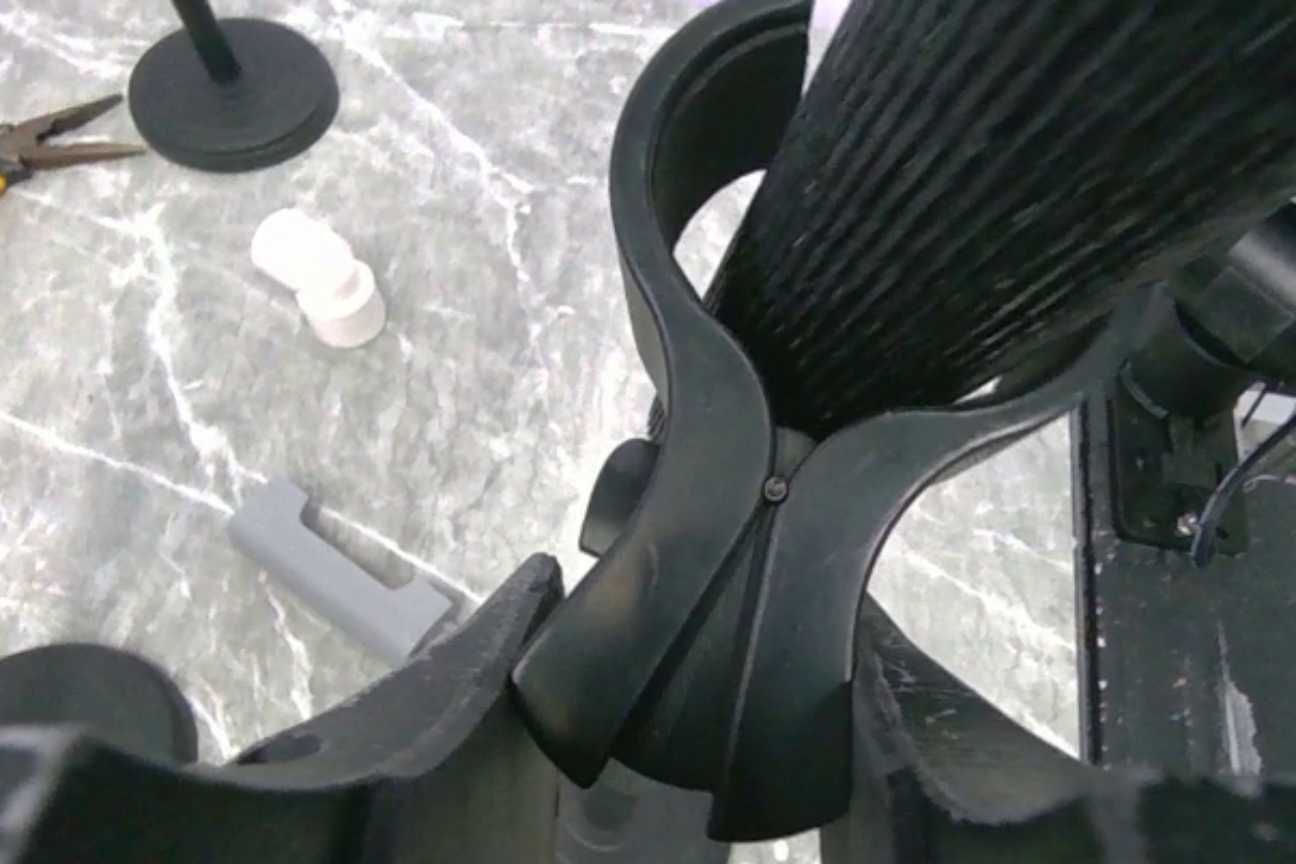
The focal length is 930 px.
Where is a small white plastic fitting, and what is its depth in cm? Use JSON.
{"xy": [299, 252], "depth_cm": 43.4}
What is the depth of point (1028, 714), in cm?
43.3
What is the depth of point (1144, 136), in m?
0.074
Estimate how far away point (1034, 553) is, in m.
0.470
